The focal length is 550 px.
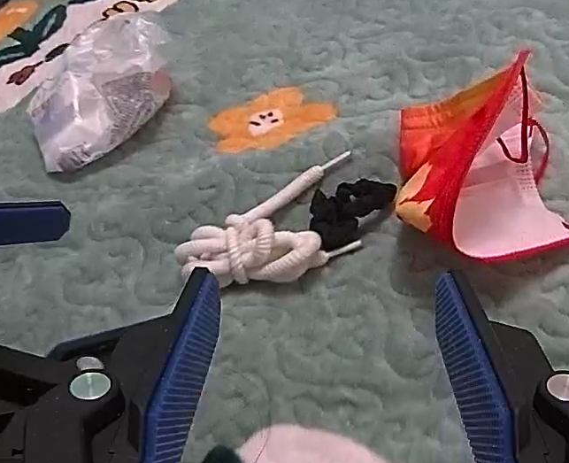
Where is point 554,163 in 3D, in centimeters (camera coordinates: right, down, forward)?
(14.5, -3.3, 26.7)

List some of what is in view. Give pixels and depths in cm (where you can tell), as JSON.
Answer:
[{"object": "knotted white cable", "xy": [246, 244]}, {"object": "black scrunchie", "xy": [349, 206], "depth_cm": 28.6}, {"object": "red face mask", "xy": [478, 166]}, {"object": "crumpled clear plastic packet", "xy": [100, 96]}]

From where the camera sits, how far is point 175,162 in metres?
0.361

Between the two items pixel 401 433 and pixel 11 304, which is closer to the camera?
pixel 401 433

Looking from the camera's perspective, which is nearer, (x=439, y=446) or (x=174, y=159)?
(x=439, y=446)

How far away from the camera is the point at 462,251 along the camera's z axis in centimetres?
21.8

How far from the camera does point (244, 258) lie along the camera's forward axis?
11.02 inches

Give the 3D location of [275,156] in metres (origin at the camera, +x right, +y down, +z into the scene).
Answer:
(-0.005, -0.046, 0.331)

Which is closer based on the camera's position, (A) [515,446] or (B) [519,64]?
(A) [515,446]

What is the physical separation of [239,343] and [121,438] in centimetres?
19.1

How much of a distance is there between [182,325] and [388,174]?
220 millimetres

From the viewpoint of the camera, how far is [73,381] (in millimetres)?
84

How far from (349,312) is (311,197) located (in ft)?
0.254

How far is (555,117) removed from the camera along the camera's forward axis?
28.5 centimetres

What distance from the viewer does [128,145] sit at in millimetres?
383

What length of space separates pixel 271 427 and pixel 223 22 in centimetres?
35.1

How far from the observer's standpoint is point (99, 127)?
370 millimetres

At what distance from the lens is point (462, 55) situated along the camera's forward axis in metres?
0.339
